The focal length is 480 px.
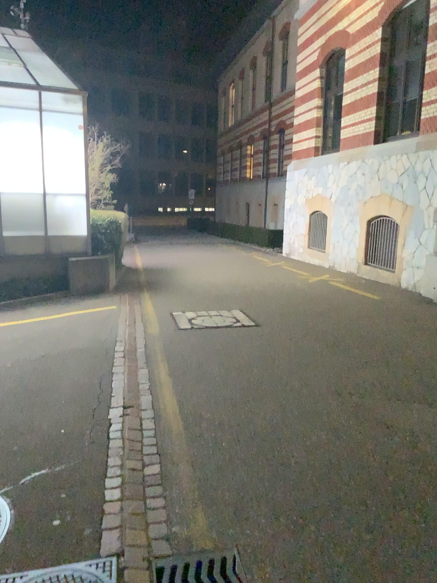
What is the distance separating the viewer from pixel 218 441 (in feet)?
10.6

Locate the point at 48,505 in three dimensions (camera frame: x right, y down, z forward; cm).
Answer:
(-89, 115, 253)

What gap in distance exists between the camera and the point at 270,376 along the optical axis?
4.47 meters

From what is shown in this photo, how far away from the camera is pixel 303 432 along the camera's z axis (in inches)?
132

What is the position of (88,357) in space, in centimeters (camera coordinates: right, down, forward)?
(-132, 74, 495)

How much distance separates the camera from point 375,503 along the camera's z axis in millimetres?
2564

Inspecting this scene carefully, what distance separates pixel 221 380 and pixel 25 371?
189cm

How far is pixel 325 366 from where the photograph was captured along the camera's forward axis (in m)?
4.68

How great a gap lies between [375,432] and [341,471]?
0.60 metres

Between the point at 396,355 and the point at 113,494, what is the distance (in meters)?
3.36

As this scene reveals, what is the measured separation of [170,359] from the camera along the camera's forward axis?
4.88 meters

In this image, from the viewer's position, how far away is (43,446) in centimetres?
318

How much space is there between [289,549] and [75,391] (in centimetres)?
242

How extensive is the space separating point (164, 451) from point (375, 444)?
1.39 m

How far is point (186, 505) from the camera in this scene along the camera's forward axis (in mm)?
2557

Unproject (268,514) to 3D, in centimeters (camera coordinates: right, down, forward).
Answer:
(26, 117, 247)

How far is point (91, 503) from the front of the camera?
2547 mm

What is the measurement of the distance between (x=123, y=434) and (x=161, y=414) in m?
0.42
